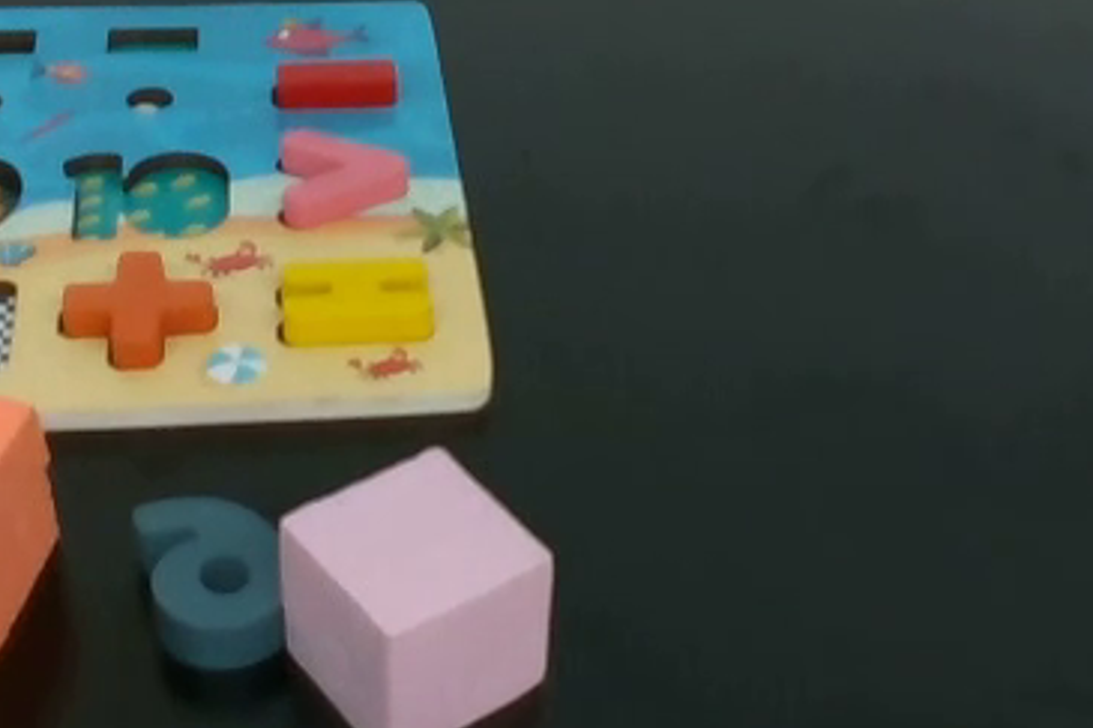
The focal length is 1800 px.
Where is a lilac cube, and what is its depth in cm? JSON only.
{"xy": [411, 597], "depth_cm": 33.3}
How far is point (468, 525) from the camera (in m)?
0.35
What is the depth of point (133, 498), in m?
0.41
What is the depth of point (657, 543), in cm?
39.6
